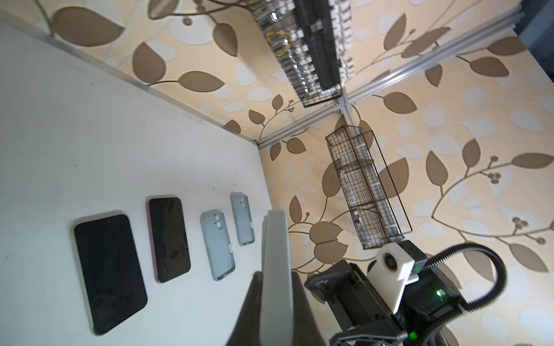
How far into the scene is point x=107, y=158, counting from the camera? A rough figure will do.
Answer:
34 cm
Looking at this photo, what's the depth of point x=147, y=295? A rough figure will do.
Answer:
32 cm
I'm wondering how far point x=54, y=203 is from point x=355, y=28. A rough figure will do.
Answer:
68 cm
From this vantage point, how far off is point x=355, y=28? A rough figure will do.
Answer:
50 cm
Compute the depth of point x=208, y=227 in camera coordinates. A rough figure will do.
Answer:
48 cm
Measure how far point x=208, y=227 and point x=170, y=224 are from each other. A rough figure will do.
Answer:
11 cm
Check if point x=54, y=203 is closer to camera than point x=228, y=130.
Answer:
Yes
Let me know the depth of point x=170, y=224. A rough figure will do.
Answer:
39 cm
